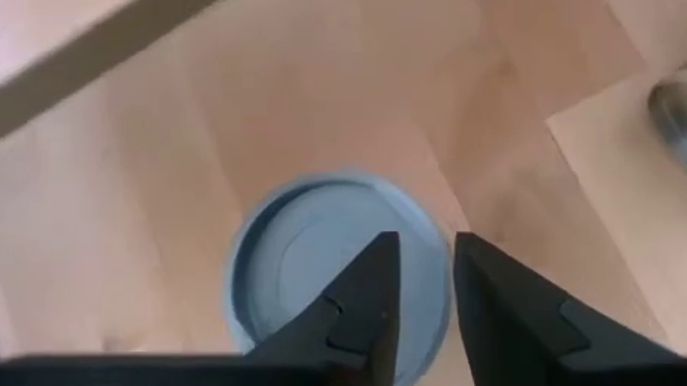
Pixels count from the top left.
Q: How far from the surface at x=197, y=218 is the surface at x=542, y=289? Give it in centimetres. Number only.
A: 18.8
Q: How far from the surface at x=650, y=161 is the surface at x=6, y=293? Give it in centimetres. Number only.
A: 30.8
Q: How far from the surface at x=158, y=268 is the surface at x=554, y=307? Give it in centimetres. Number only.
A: 20.7
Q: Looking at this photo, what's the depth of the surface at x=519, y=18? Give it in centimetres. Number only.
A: 20.0
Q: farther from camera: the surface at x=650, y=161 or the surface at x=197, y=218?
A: surface at x=197, y=218
